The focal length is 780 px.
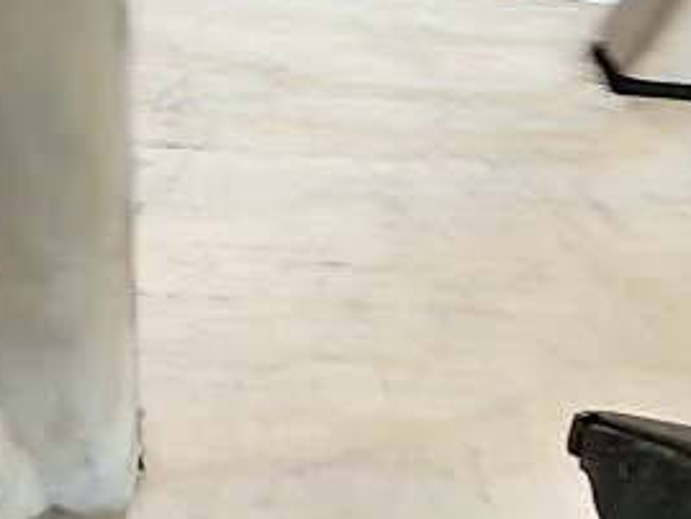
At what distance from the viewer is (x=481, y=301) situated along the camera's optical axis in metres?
0.128

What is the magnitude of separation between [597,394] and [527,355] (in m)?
0.011

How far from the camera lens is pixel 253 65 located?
15.0 centimetres

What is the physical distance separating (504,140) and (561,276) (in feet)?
0.105

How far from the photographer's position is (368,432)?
0.105m

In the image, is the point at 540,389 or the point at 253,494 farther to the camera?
the point at 540,389

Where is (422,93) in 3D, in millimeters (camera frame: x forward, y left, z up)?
(158, -13, 30)

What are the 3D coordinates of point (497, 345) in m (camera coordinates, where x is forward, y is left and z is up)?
(0.122, -0.022, -0.013)

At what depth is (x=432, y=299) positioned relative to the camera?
0.411 feet

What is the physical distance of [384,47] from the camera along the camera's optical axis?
164mm

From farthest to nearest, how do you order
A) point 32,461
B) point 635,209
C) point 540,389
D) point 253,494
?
1. point 635,209
2. point 540,389
3. point 253,494
4. point 32,461

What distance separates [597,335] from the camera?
0.131m

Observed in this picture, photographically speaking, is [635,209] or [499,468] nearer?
[499,468]

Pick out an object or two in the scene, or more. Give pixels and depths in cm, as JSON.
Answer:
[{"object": "board", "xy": [417, 263], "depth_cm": 13.0}]

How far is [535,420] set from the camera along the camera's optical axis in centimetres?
11.5

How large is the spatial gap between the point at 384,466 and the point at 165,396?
0.100 feet

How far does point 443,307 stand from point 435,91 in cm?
5.2

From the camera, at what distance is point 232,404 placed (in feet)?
0.334
